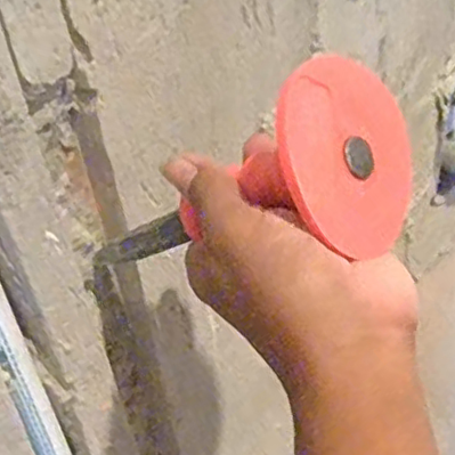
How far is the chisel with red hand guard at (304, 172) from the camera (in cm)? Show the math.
Edges: (114, 263), (341, 55)
Physical size ≈ 14.4 cm
Apparent size = √((341 - 114)² + (263 - 55)²) = 308 px
Focal length ≈ 690 px
Depth = focal length · physical size / apparent size = 690 · 14.4 / 308 = 32.3 cm
